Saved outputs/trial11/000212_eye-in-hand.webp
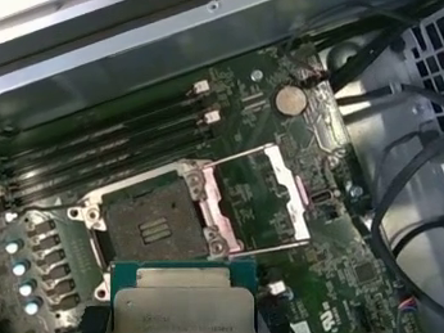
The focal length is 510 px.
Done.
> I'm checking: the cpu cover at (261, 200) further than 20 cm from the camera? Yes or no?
yes
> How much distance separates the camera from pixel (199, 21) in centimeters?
19.5
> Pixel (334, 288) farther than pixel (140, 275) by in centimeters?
19.4
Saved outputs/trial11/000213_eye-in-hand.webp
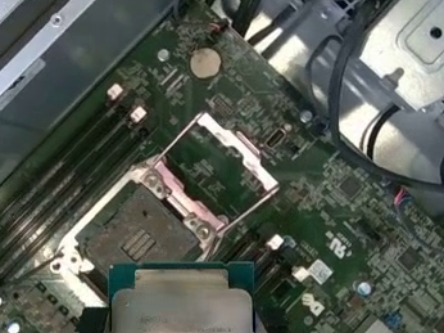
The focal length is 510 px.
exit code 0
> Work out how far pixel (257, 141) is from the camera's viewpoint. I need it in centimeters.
33.6
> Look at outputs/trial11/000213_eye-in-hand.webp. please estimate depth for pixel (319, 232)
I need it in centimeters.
34.0
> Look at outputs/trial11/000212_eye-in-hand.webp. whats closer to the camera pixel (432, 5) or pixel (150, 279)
pixel (150, 279)
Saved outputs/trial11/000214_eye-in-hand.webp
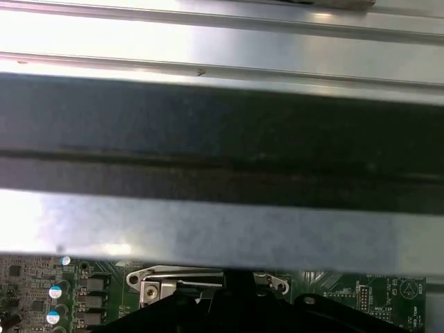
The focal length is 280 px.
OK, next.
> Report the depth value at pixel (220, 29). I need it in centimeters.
21.1
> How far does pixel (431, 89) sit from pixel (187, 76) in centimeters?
19.2
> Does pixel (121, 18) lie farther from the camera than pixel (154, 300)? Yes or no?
yes
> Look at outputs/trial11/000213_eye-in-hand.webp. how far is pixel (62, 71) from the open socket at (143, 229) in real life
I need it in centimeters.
11.9
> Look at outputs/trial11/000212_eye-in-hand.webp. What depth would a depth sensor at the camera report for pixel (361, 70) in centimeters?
36.3
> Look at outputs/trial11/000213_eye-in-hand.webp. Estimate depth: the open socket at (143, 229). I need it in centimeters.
32.4
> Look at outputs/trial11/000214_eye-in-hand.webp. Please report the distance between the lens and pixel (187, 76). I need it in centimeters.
20.9
